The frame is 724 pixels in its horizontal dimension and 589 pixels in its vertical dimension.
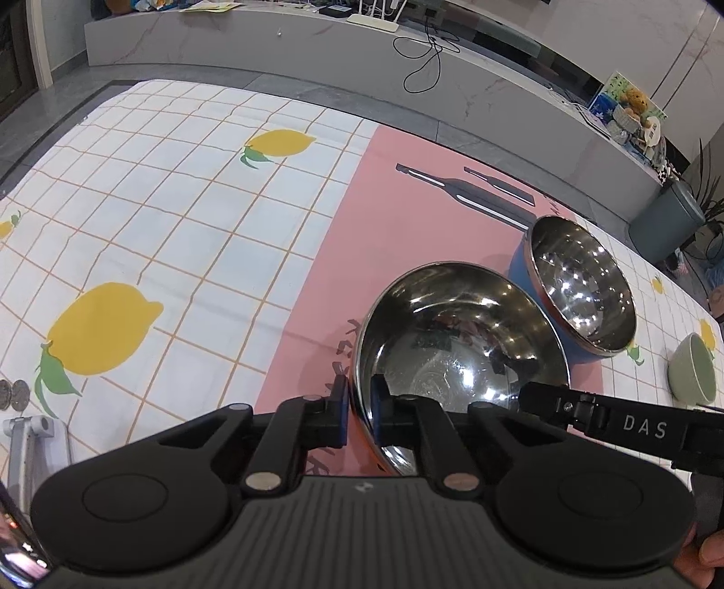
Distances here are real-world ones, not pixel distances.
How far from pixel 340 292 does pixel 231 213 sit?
0.388 ft

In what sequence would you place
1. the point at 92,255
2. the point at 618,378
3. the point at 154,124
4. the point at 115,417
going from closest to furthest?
the point at 115,417, the point at 92,255, the point at 618,378, the point at 154,124

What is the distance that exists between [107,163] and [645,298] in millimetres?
702

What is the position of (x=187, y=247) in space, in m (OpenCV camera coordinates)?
(-0.139, -0.043, 0.239)

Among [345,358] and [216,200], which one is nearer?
[345,358]

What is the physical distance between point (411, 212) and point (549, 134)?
4.181 ft

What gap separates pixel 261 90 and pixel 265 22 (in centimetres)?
32.1

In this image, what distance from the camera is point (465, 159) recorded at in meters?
0.385

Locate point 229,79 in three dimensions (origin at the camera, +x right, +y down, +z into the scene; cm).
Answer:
(-56.9, -94.7, 112.7)

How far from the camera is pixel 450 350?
0.196 meters

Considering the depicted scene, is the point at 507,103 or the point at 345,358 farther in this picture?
the point at 507,103

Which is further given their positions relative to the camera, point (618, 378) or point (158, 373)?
point (618, 378)

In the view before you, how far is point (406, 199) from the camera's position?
0.318 metres

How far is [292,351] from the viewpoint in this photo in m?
0.219

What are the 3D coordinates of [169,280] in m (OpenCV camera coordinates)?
(-0.144, -0.017, 0.222)

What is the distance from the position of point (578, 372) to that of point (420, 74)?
1.254m

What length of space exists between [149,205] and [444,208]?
28.4cm

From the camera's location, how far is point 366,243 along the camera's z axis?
0.916 feet

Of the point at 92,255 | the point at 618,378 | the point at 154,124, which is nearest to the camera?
the point at 92,255

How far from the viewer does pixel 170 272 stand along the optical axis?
0.740ft

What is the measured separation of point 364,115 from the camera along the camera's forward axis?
3.729 feet

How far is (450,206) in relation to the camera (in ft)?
1.074

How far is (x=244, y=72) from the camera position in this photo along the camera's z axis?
46.32 inches
